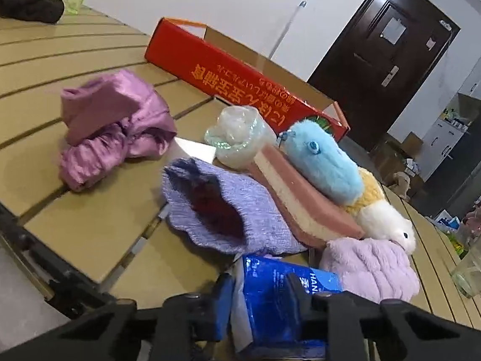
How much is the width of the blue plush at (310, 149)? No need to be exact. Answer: approx. 4 centimetres
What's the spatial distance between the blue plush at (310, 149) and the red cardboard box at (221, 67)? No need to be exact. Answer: approx. 25 centimetres
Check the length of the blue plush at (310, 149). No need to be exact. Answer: approx. 8 centimetres
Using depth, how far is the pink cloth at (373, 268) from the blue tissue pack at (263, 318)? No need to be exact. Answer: approx. 12 centimetres
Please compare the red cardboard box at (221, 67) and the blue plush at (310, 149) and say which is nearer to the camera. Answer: the blue plush
